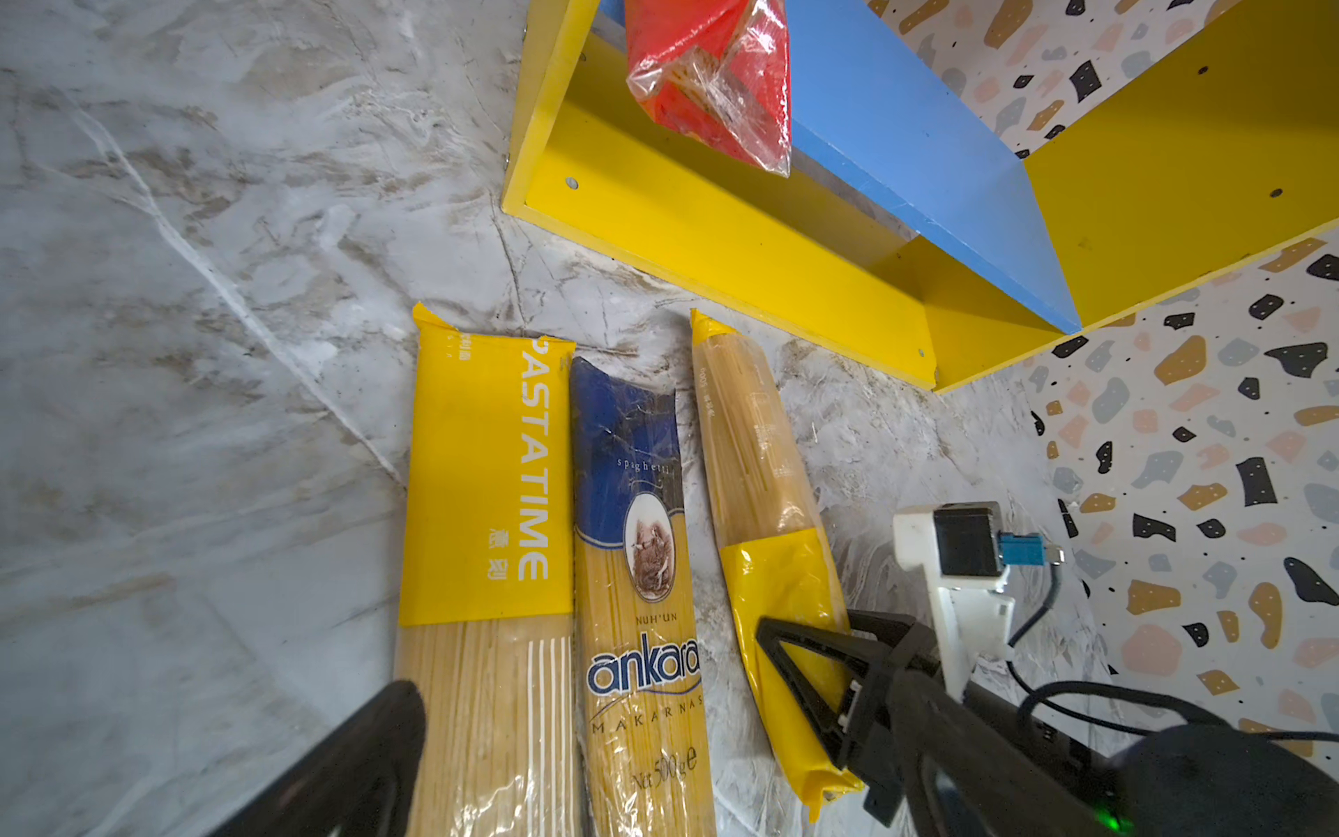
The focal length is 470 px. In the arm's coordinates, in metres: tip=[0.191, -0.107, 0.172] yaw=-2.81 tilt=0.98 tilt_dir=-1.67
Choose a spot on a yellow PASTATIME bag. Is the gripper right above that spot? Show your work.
Yellow PASTATIME bag: pixel (778, 568)
Going straight down, the gripper lands at: (486, 679)
Offset right in the image ≈ 0.166 m
Offset up in the image ≈ 0.053 m
Image right, in the arm's axes = (cos(yaw), sin(yaw)) = (cos(-2.81), sin(-2.81)) = (-0.946, -0.326)
Image up, in the arm's axes = (-sin(yaw), cos(yaw)) = (0.326, -0.946)
Move = offset right · image right + offset up · image up = 0.166 · (-0.946, -0.326) + 0.053 · (0.326, -0.946) = (-0.140, -0.104) m
New position = tip + move = (0.191, -0.107) + (-0.140, -0.104) = (0.051, -0.211) m
Length of the move = √((-0.140)² + (-0.104)²) = 0.174 m
Lined up (within 0.02 m)? 0.174 ≥ 0.02, so no
